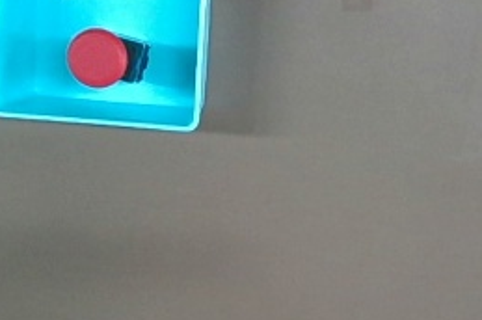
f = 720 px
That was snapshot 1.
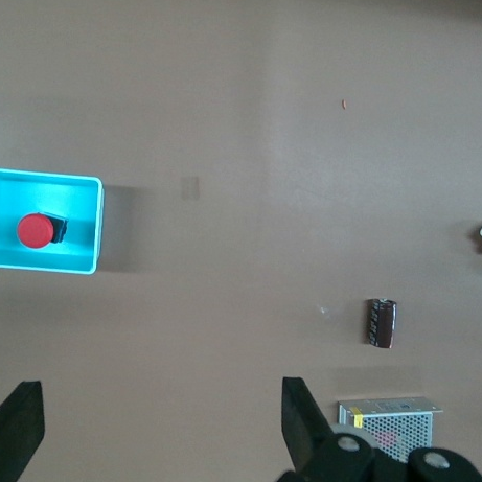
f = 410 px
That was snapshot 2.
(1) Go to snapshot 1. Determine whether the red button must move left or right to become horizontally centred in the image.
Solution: Right.
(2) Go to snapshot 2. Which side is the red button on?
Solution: Left.
